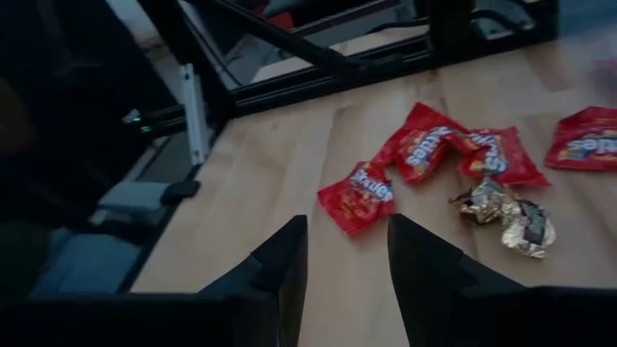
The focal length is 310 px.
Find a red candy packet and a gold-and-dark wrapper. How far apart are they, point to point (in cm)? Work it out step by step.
Red candy packet: pixel (357, 200), depth ≈ 28.2 cm
Gold-and-dark wrapper: pixel (527, 236), depth ≈ 19.9 cm
Offset in the image plane ≈ 9.9 cm
Depth offset = 28.2 - 19.9 = 8.3 cm
Distance = sqrt(offset in the image plane^2 + depth offset^2) = sqrt(9.9^2 + 8.3^2) = 12.9 cm
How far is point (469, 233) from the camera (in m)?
0.235
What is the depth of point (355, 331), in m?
0.216
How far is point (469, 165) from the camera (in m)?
0.248
